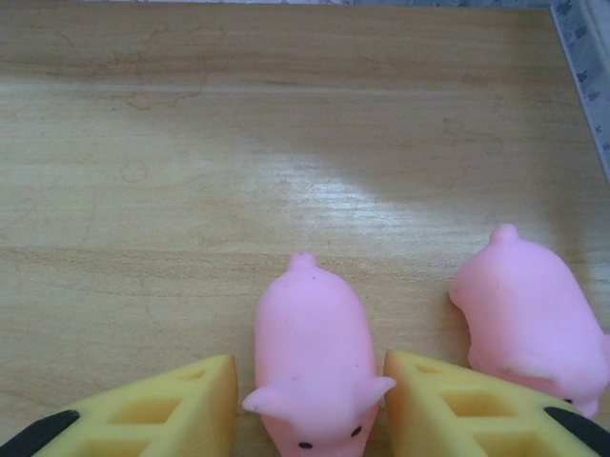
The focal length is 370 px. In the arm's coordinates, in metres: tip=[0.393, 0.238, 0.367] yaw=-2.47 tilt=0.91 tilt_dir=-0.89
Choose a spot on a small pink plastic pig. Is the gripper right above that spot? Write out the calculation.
Small pink plastic pig: pixel (310, 325)
Spot straight below the gripper: (310, 369)
Error right in the picture ≈ 0.000 m
Error up in the picture ≈ 0.006 m
Picture right, in the arm's axes = (cos(yaw), sin(yaw)) = (cos(-2.47), sin(-2.47)) = (-0.783, -0.622)
Picture up, in the arm's axes = (-sin(yaw), cos(yaw)) = (0.622, -0.783)
Move = error right × picture right + error up × picture up = 0.000 × (-0.783, -0.622) + 0.006 × (0.622, -0.783) = (0.004, -0.005) m
Goal = tip + move = (0.393, 0.238) + (0.004, -0.005) = (0.397, 0.233) m
Length of the move = √(0.004² + (-0.005)²) = 0.006 m
Lined up (within 0.02 m)? 0.006 < 0.02, so yes
